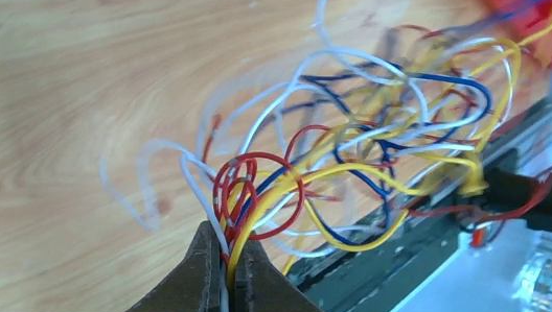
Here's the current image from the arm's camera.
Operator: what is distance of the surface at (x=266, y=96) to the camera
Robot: 363 mm
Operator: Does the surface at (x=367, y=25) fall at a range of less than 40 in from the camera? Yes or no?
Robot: yes
